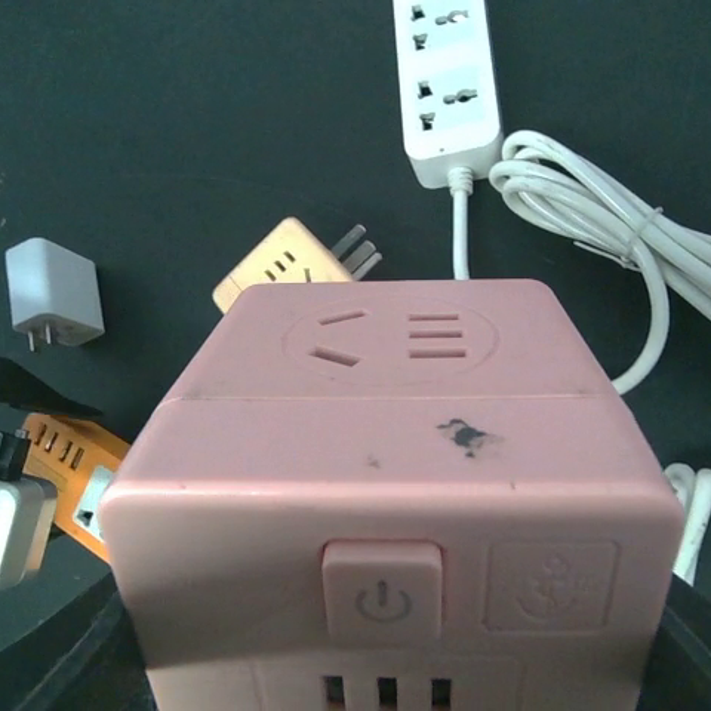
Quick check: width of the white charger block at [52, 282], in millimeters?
approx. 51 mm
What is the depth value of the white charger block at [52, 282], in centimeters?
approx. 33.7 cm
